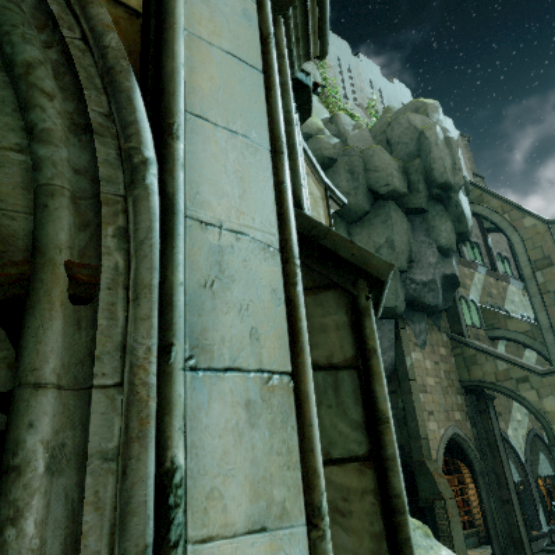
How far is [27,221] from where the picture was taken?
5.02 ft

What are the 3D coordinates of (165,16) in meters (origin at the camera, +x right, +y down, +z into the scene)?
(-0.46, -1.08, 1.88)

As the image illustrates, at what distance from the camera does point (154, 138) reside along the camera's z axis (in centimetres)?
169

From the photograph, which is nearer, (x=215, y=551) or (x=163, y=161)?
(x=215, y=551)

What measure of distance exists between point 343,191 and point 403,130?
5789mm

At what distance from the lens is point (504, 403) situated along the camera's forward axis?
23813mm

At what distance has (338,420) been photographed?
223 centimetres

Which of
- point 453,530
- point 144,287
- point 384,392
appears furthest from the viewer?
point 453,530

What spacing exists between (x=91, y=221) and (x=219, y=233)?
428 millimetres

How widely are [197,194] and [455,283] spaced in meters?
22.0

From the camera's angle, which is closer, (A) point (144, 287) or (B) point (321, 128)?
(A) point (144, 287)

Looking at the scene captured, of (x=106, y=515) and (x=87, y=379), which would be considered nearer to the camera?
(x=106, y=515)

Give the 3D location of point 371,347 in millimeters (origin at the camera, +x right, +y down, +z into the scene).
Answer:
(495, 370, 2314)

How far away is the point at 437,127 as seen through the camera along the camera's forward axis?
22.4 meters

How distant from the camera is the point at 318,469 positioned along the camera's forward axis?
146 centimetres

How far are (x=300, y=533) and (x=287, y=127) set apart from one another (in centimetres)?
244

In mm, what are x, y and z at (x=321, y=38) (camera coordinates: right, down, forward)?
(392, -2096, 3963)

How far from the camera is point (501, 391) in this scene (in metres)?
20.2

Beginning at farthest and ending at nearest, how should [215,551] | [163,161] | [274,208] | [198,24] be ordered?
[198,24] → [274,208] → [163,161] → [215,551]

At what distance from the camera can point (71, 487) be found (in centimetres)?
115

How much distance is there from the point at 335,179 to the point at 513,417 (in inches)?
636

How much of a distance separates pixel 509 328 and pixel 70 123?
2704 cm

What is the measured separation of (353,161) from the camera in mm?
21511
